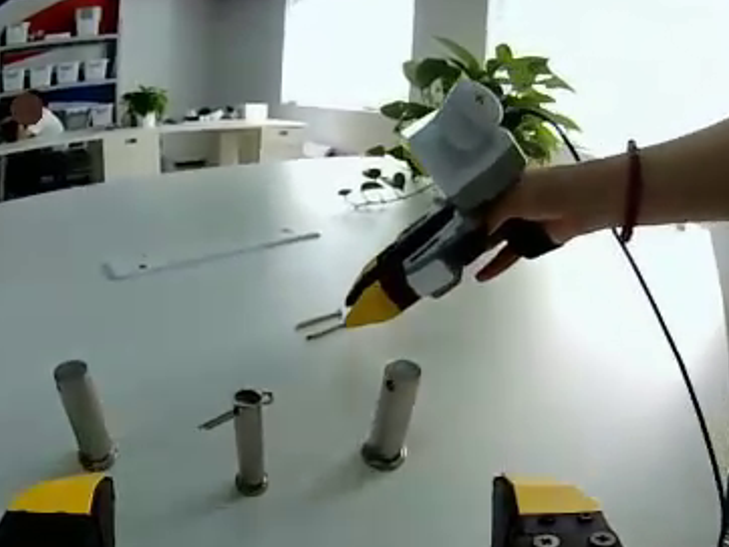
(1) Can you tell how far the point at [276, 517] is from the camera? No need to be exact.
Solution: 19 centimeters
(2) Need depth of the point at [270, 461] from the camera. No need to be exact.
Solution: 22 centimeters
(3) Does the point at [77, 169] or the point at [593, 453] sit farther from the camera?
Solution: the point at [77, 169]
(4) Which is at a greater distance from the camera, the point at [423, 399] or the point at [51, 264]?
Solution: the point at [51, 264]
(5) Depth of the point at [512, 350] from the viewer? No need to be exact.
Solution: 37 centimeters
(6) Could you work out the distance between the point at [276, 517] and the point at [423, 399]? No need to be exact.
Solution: 14 centimeters
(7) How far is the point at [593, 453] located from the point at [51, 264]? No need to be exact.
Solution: 60 centimeters
